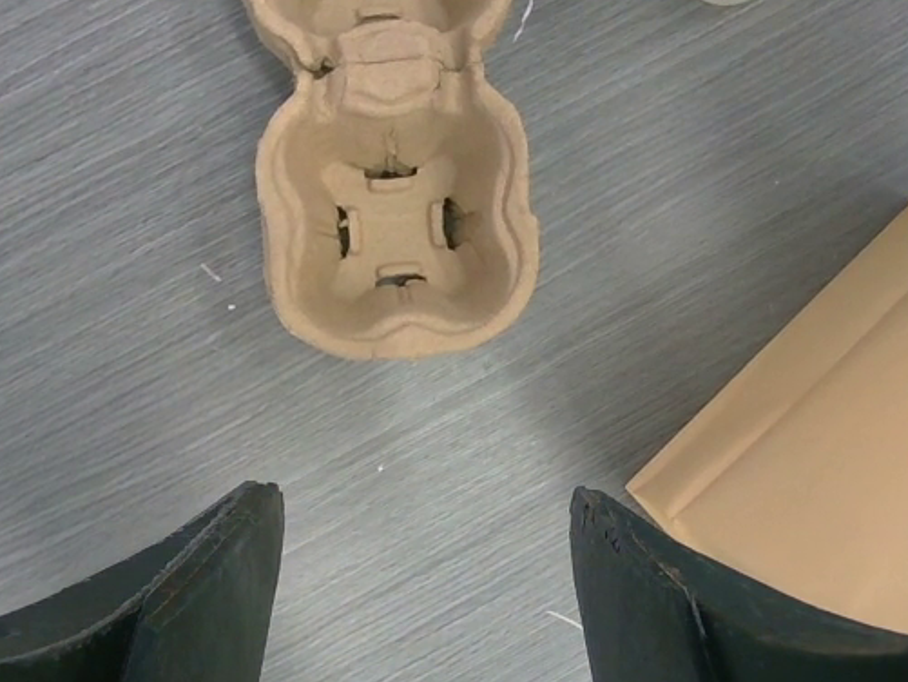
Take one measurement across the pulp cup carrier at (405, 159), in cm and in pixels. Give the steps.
True span ≈ 9.9 cm
Edge pixels: (256, 171), (525, 150)
Span in the image = √((525 - 256)² + (171 - 150)²) = 270 px
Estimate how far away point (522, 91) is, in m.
0.330
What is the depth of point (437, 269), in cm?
31.0
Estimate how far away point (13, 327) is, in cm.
31.5
